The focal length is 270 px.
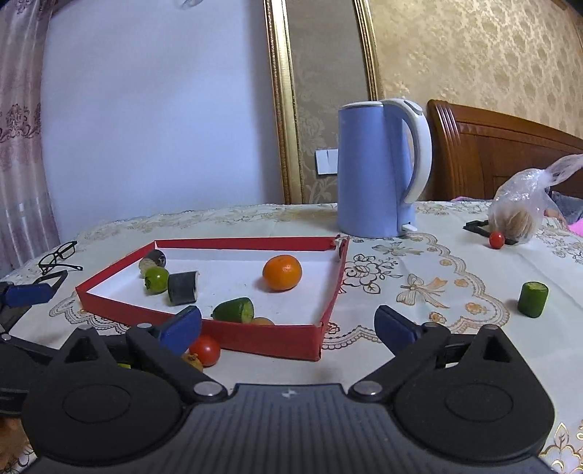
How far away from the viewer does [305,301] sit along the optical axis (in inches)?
11.05

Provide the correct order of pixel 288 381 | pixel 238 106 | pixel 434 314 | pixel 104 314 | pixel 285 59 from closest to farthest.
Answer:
pixel 288 381 → pixel 434 314 → pixel 104 314 → pixel 285 59 → pixel 238 106

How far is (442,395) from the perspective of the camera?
48mm

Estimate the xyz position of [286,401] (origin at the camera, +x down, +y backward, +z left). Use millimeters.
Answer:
(35, -53, 0)

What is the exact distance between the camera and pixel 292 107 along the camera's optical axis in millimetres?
883

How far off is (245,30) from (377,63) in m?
0.548

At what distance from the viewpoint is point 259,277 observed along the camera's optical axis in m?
0.344

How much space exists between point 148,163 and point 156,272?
35.36 inches

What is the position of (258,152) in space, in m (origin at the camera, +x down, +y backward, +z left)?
(-0.353, -1.030, 0.116)

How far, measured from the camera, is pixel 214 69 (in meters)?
0.910

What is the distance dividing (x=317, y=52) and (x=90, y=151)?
1.070 metres

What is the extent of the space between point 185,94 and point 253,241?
0.893 m

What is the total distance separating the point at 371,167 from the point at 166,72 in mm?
998

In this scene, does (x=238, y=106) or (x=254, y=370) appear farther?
(x=238, y=106)

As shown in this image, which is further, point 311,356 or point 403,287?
point 403,287

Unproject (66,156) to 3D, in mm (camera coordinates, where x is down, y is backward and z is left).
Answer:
(-425, -957, 1087)

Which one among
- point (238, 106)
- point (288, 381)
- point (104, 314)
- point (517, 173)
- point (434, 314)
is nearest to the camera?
point (288, 381)

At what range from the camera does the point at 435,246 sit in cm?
37.8

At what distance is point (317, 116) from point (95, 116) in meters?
0.997

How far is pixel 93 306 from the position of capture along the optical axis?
0.265m

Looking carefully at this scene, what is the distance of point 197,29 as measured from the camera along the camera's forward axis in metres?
0.843

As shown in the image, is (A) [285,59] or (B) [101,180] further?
(B) [101,180]

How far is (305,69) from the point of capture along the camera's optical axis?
33.71 inches
